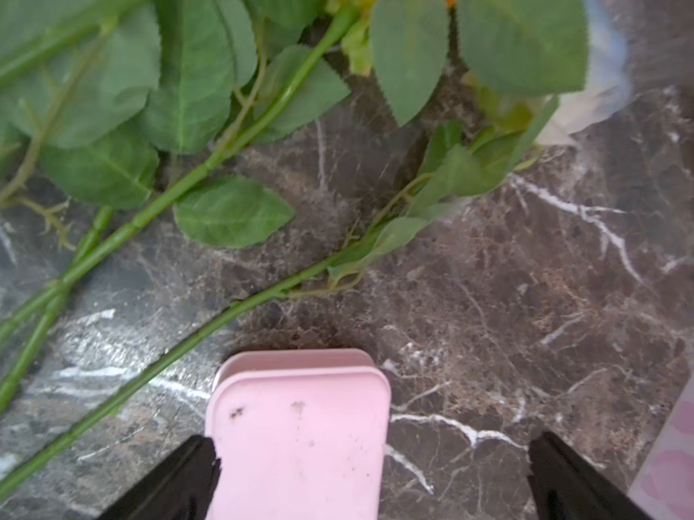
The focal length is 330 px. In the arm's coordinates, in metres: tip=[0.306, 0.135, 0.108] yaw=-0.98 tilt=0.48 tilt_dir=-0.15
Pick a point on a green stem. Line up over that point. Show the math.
Green stem: pixel (4, 393)
Spot straight below the gripper: (319, 355)
Offset right in the picture ≈ -0.132 m
Offset up in the picture ≈ -0.004 m
Picture right, in the arm's axes = (cos(yaw), sin(yaw)) = (cos(-0.98), sin(-0.98)) = (0.557, -0.830)
Picture up, in the arm's axes = (-sin(yaw), cos(yaw)) = (0.830, 0.557)
Move = offset right · picture right + offset up · picture up = -0.132 · (0.557, -0.830) + (-0.004) · (0.830, 0.557) = (-0.077, 0.107) m
New position = tip + move = (0.306, 0.135) + (-0.077, 0.107) = (0.229, 0.242) m
Length of the move = √((-0.077)² + 0.107²) = 0.132 m
Lined up to begin with (within 0.02 m)? 0.132 ≥ 0.02, so no
